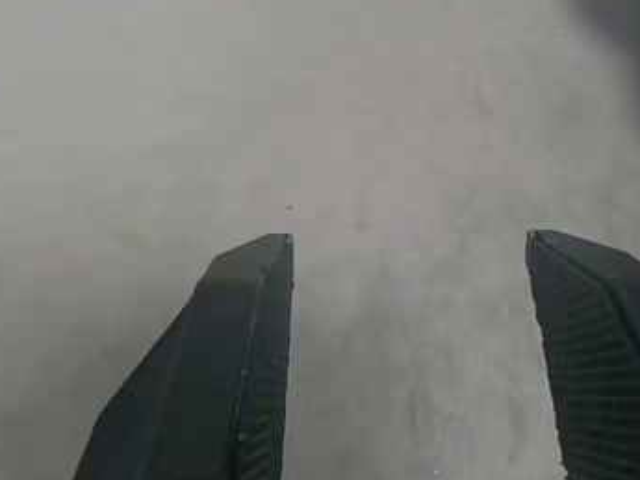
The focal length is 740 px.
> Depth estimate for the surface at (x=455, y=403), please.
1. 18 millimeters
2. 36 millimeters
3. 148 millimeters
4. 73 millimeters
3
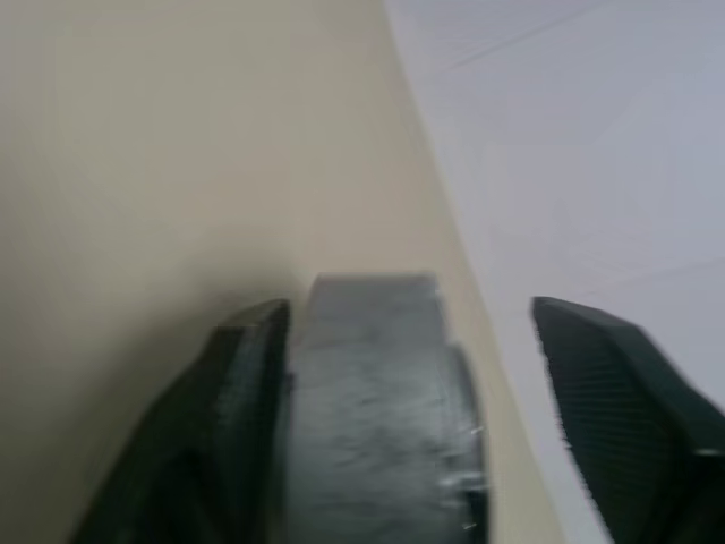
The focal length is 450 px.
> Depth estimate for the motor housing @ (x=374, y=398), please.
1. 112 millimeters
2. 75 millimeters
2
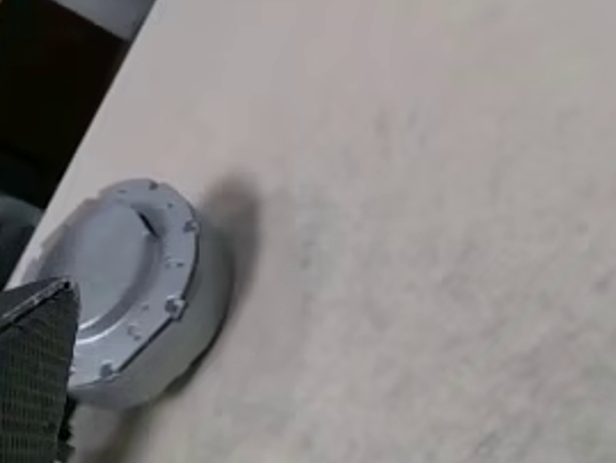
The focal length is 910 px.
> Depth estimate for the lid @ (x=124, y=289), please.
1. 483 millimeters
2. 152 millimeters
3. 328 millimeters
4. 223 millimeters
3
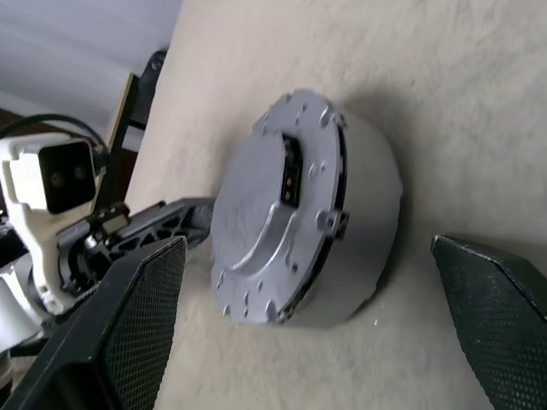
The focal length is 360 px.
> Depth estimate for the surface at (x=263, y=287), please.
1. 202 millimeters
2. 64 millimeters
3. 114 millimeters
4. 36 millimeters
3
